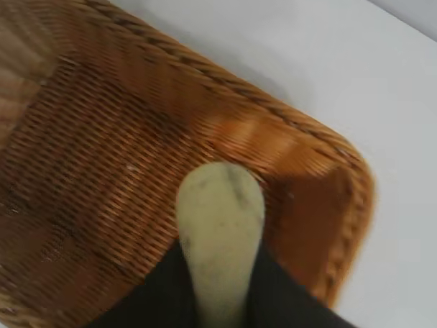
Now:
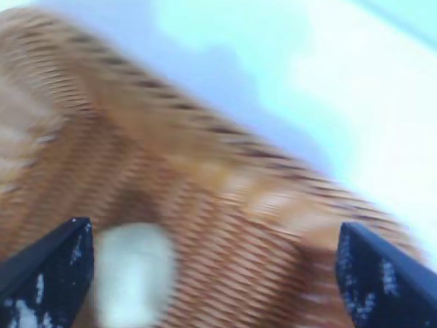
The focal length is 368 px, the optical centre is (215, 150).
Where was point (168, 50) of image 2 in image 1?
[164, 12]
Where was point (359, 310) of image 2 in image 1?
on the gripper
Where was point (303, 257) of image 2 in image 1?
[278, 192]
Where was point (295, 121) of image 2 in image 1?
[275, 78]
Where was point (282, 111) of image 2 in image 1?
[264, 68]
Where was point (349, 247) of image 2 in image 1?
on the gripper
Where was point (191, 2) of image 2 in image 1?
out of view
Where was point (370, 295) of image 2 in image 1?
on the gripper
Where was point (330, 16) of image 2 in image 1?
out of view
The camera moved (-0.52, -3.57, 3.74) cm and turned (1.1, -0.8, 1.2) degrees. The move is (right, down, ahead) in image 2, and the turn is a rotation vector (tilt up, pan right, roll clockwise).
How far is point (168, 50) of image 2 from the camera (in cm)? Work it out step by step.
Match in image 1: (164, 12)
Lens distortion: small
Without the rotation = (164, 12) rotated by (-1.1, 0.8, -1.2) degrees = (167, 21)
Parallax in y = 21 - 50 = -29 px
Pixels from centre = 21 - 150 = -129 px
Depth = (focal length · move down - pixels from centre · move ahead) / parallax = (368 · (-3.57) - (-129) · 3.74) / (-29) = (-1313.76 - (-482.46)) / (-29) = -831.3 / (-29) = 28.7 cm
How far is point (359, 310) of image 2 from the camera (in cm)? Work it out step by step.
Match in image 1: it moves with the camera, so can't triangulate
Depth by eye ≈ 10.6 cm
